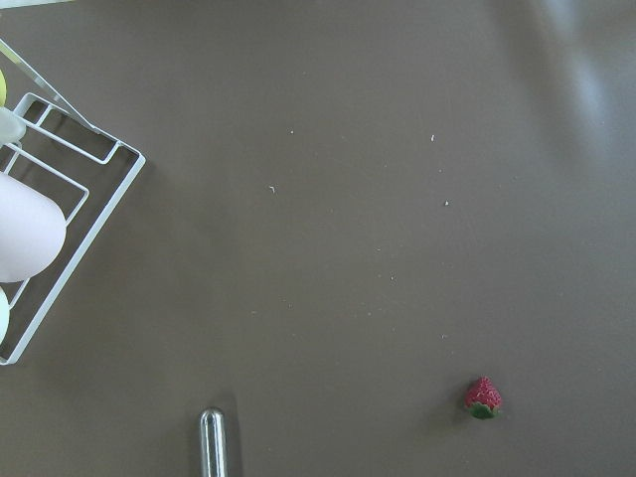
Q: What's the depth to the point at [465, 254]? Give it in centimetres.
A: ~46.4 cm.
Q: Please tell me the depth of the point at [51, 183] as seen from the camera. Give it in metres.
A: ~0.444 m.
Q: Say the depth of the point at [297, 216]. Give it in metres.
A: ~0.459 m.
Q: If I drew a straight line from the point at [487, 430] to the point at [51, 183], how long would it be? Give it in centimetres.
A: ~47.8 cm.
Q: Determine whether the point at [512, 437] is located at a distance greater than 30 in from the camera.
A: No.
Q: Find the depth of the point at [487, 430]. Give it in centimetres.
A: ~43.6 cm.
